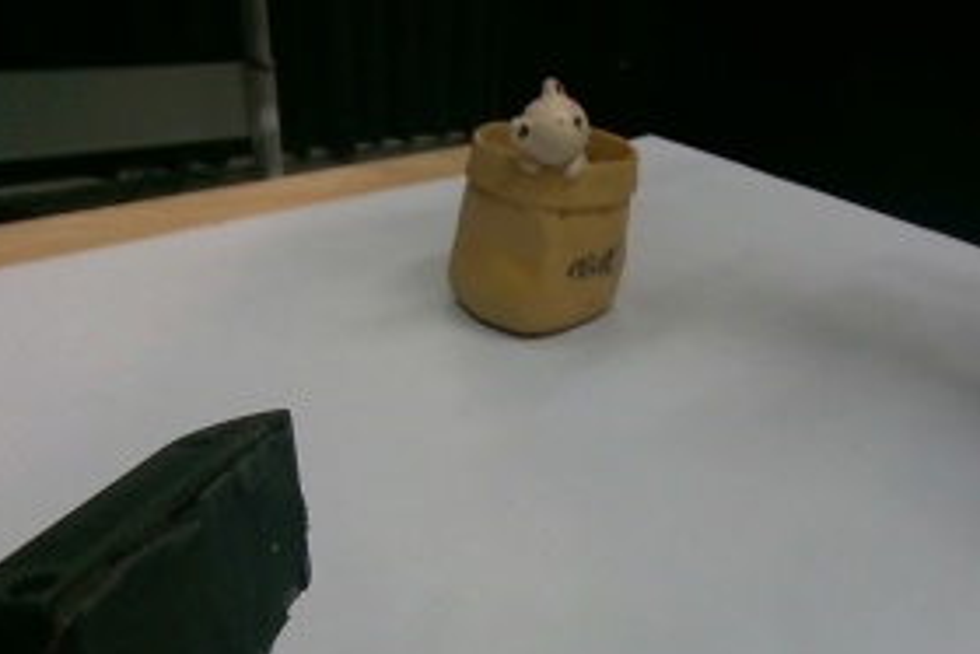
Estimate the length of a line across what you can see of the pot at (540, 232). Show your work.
Real size: about 7.6 cm
Edge pixels: (459, 217), (625, 242)
Size in pixels = sqrt((625 - 459)^2 + (242 - 217)^2) = 168 px
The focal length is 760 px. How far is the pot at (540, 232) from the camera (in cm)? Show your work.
Distance from the camera = focal length * real size / size in pixels = 760 * 7.6 / 168 = 34.4 cm
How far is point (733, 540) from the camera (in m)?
0.253
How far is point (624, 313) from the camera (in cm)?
38.2
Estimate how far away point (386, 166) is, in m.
0.570
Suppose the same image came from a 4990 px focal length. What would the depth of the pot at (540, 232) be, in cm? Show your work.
Distance from the camera = focal length * real size / size in pixels = 4990 * 7.6 / 168 = 225.7 cm
